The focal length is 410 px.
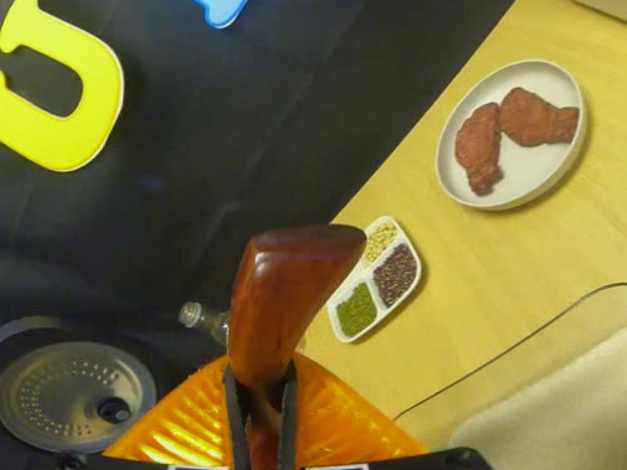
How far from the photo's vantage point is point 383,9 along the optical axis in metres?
0.60

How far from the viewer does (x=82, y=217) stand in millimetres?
735

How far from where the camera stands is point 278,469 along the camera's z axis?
0.256 feet

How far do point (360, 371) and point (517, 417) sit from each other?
0.25 m

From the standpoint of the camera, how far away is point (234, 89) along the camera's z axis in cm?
65.3

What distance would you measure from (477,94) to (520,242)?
0.24 metres

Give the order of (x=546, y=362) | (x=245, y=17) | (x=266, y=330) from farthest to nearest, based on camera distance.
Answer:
(x=245, y=17)
(x=546, y=362)
(x=266, y=330)

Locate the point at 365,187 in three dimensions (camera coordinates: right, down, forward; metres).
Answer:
(0.093, -0.092, 0.698)

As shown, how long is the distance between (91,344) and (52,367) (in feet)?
0.19

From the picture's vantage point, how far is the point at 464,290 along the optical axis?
1.378 feet

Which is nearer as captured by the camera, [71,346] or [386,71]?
[71,346]

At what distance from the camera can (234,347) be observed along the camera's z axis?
0.11 m

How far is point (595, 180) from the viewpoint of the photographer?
1.049 feet

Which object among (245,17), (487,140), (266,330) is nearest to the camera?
(266,330)

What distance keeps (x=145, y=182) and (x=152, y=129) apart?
122mm

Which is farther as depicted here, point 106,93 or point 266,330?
point 106,93

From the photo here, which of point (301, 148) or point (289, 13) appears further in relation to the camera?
point (301, 148)

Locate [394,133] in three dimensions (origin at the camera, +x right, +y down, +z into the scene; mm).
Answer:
(160, -218, 739)

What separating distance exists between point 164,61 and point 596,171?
0.68 meters

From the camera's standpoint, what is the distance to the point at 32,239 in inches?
29.23

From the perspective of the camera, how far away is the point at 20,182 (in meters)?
0.67

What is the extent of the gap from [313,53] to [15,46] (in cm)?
57.8

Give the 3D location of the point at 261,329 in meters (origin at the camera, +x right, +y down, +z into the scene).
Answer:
(-0.013, 0.029, 0.104)
